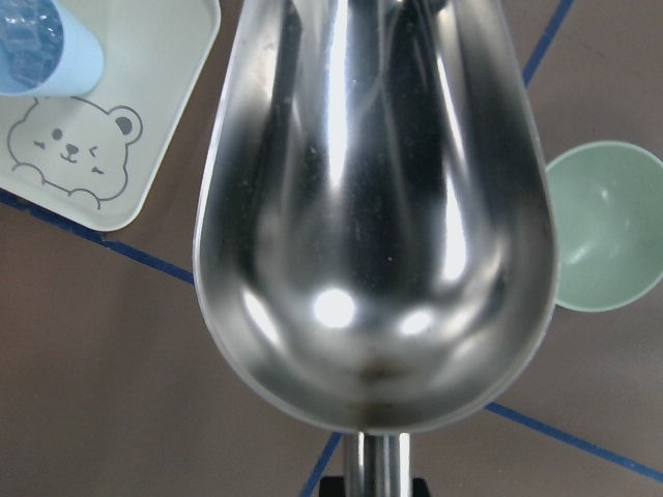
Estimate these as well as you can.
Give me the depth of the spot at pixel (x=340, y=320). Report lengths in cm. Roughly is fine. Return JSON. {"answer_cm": 14}
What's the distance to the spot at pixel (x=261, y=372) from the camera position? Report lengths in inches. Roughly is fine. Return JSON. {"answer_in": 5}
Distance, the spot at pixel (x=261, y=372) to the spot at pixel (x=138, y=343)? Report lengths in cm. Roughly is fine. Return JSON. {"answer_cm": 34}
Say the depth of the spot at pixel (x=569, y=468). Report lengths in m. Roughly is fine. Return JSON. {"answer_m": 0.47}
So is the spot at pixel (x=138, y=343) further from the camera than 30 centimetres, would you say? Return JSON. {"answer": true}
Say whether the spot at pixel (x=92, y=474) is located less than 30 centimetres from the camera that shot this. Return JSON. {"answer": false}
